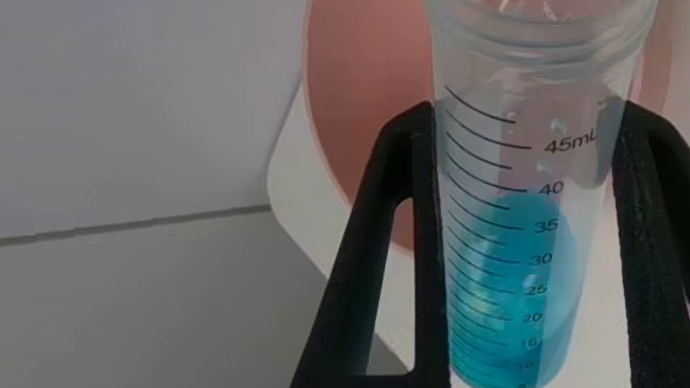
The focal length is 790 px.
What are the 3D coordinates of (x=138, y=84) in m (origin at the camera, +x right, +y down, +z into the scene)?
(-0.092, -0.050, 0.374)

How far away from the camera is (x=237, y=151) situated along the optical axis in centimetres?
44.3

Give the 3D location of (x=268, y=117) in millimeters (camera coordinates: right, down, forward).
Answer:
(-40, -42, 441)

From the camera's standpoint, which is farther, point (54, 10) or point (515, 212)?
point (54, 10)

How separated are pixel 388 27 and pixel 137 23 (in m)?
0.110

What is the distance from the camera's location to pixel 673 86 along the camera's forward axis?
0.289m

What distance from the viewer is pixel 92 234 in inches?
16.36

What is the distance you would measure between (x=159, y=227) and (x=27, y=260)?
0.067m

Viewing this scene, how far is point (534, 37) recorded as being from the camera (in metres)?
0.098

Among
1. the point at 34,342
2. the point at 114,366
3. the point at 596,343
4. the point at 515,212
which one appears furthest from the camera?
the point at 114,366

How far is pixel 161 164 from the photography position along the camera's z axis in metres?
0.415

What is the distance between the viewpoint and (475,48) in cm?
10.2

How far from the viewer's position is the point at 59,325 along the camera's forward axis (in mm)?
443

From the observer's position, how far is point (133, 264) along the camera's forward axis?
0.448 m

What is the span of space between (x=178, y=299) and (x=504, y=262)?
0.386 meters

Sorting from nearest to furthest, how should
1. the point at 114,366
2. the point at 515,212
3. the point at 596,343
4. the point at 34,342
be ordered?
the point at 515,212, the point at 596,343, the point at 34,342, the point at 114,366

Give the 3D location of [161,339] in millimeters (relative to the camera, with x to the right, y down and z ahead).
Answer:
(-109, 89, 508)

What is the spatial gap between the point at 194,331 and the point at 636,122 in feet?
1.452

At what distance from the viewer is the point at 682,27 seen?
0.932ft

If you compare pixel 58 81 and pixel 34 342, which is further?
pixel 34 342

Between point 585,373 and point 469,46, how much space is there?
0.864ft

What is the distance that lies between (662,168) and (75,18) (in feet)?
0.926

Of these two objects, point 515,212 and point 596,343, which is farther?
point 596,343
